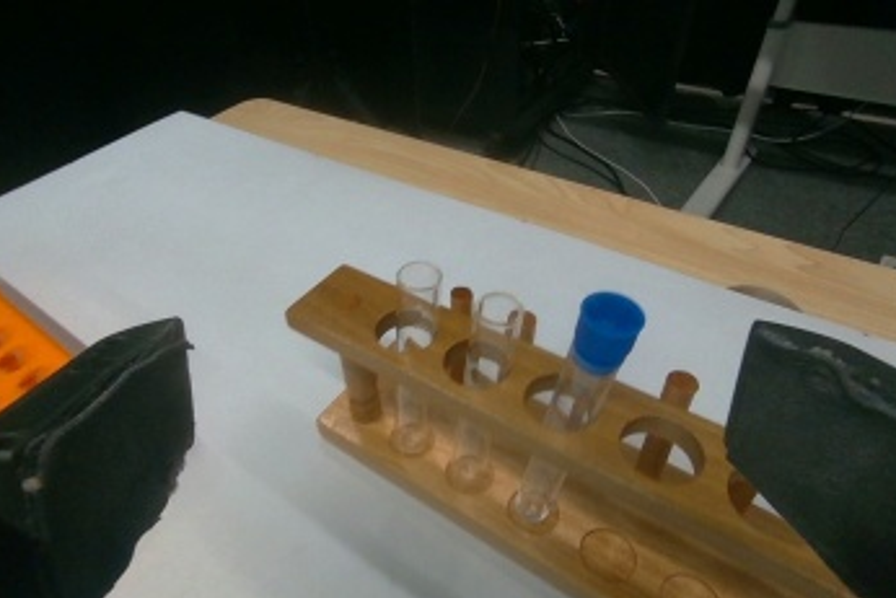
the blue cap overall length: 2.0 cm
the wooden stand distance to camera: 20.7 cm
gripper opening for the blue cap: 1.4 cm
